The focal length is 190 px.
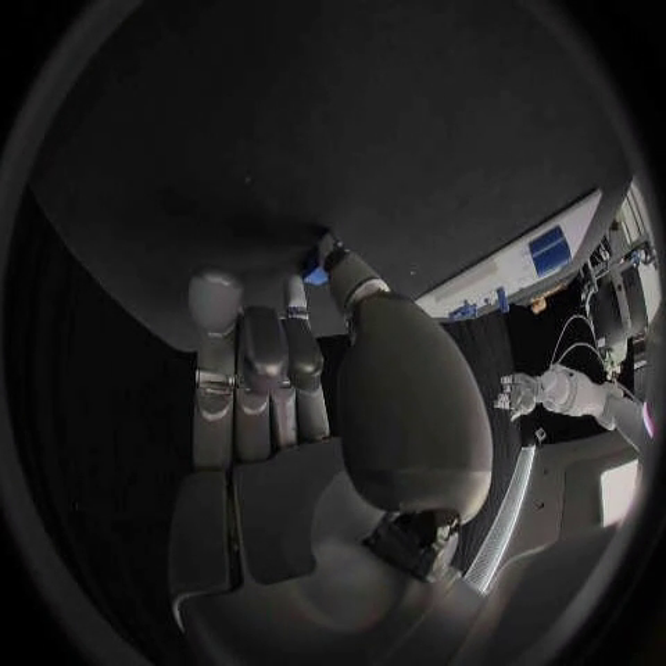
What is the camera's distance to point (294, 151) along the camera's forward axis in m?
0.07

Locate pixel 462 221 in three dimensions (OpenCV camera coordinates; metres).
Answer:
(0.114, -0.076, 0.122)

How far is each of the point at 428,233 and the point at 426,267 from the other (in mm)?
62

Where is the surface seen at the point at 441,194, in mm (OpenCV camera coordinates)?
(76, -73, 97)

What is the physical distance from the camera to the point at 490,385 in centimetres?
134.9

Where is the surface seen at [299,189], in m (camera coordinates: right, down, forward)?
(-0.014, -0.058, 0.083)

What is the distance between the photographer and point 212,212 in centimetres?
7.9

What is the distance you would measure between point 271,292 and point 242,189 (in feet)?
0.33

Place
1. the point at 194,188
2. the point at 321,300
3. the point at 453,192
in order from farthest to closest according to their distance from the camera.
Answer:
the point at 321,300, the point at 453,192, the point at 194,188

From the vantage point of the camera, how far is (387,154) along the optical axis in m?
0.07

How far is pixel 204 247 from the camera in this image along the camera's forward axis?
97 millimetres

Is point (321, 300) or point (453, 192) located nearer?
point (453, 192)

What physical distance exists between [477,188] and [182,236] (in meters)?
0.19

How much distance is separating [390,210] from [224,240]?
10.6 centimetres

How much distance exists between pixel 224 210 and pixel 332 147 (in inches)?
2.33

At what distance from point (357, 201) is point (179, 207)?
0.317 feet

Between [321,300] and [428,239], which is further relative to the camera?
[321,300]

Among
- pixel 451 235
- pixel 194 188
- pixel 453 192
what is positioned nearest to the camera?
pixel 194 188

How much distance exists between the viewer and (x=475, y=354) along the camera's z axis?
1292mm

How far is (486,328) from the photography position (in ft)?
5.04

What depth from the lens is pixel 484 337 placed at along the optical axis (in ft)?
4.81

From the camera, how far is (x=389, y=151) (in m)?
0.07

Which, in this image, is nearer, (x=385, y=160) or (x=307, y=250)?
(x=385, y=160)
